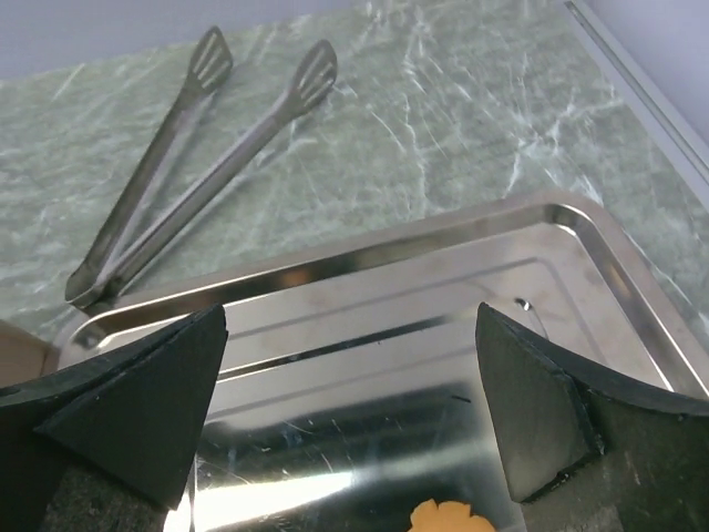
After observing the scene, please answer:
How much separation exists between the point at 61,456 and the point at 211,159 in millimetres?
310

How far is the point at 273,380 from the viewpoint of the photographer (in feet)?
0.79

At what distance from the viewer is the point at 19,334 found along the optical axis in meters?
0.24

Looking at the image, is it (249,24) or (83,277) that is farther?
(249,24)

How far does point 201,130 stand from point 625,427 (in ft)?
1.25

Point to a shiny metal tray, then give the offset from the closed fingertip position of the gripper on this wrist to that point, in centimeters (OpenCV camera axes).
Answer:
[388,321], offset (2.0, 1.5, 10.3)

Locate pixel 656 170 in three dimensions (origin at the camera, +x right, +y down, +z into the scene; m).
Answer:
(0.196, -0.063, 0.288)

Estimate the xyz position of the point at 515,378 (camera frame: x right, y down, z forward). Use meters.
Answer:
(0.038, 0.029, 0.109)

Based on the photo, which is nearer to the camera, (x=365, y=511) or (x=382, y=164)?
(x=365, y=511)

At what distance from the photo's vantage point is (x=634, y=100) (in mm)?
327

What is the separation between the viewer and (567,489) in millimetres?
81

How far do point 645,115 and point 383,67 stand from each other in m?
0.21

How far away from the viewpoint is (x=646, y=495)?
61 mm

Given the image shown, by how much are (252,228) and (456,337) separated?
0.518 feet

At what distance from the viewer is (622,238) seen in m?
0.26

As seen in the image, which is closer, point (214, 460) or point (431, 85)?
point (214, 460)

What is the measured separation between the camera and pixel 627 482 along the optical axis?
0.06m

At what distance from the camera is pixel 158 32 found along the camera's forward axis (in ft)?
1.48
